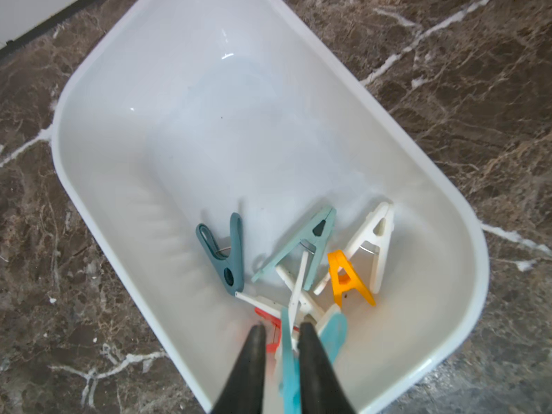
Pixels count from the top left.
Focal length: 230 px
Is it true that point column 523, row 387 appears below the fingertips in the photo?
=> Yes.
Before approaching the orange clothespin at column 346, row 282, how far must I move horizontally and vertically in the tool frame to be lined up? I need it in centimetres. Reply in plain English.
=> The in-plane displacement from the gripper axis to the orange clothespin at column 346, row 282 amounts to 4.3 cm to the right and 2.7 cm down.
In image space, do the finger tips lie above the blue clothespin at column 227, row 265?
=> No.
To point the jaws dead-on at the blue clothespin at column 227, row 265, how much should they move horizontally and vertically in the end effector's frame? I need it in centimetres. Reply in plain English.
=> To line the gripper up with the blue clothespin at column 227, row 265 in its own frame, it should move 4.1 cm to the left and 2.9 cm down.
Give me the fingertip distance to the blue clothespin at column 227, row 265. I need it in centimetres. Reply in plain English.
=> The blue clothespin at column 227, row 265 is located 9.1 cm from the end effector's fingertips.
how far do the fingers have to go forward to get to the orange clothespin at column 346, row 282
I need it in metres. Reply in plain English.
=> Along where the gripper points, the separation between its tips and the orange clothespin at column 346, row 282 is 0.057 m.
